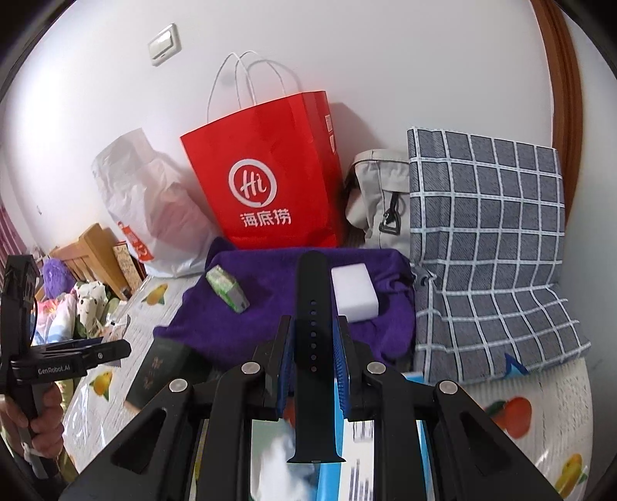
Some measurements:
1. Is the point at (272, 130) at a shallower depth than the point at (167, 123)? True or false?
True
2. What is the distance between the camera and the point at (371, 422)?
0.158 m
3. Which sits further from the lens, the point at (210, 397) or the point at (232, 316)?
The point at (232, 316)
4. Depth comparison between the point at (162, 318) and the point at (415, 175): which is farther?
The point at (162, 318)
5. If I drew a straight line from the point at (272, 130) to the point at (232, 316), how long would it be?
0.284 m
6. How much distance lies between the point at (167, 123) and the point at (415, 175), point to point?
0.537 m
